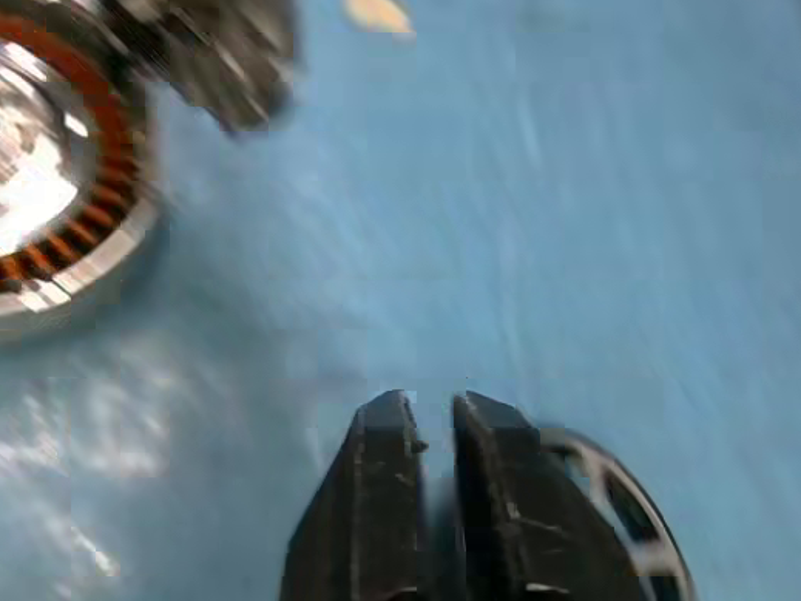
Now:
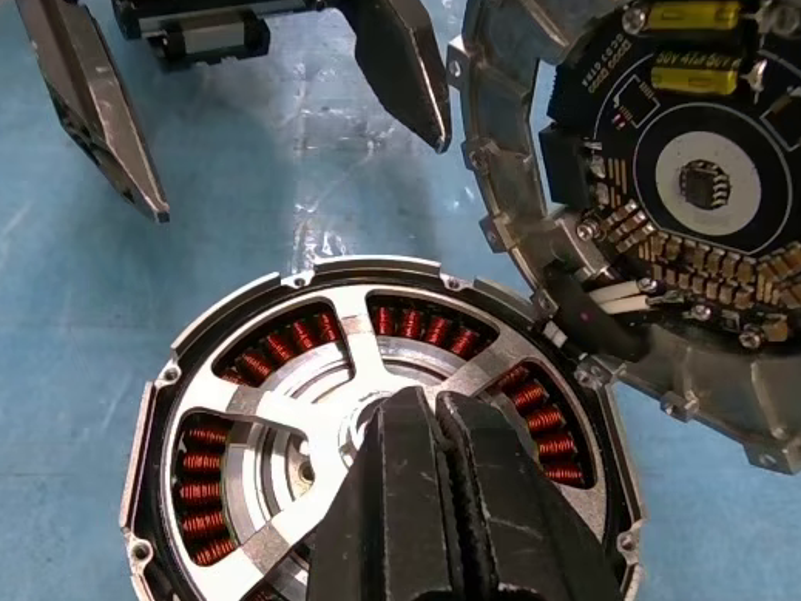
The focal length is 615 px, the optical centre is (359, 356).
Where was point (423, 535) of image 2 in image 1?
on the gripper
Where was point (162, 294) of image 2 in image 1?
out of view
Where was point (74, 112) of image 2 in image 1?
out of view
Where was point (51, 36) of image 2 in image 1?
out of view
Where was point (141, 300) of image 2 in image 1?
out of view
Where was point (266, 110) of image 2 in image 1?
out of view
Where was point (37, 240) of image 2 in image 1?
out of view
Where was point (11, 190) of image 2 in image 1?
out of view
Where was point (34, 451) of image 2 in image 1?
out of view
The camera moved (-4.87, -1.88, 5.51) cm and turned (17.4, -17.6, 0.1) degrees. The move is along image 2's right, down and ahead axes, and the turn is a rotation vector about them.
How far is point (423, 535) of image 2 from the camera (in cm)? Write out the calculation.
In image 1: it moves with the camera, so can't triangulate
Estimated depth: about 6.2 cm
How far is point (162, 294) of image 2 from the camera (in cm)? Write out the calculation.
In image 1: out of view, so can't triangulate
Estimated depth: about 16.7 cm
